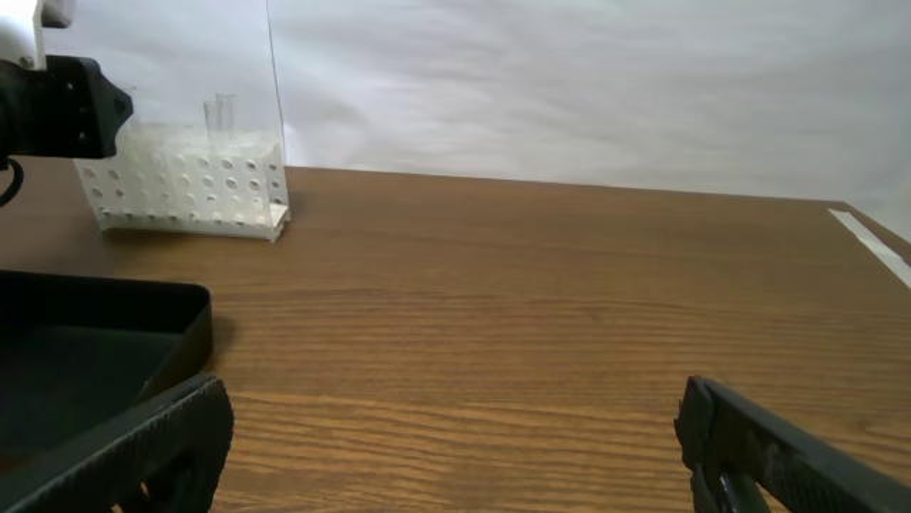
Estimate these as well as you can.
Prompt: Under 20 cm from my fingertips to the black tray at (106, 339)? Yes or no?
Response: no

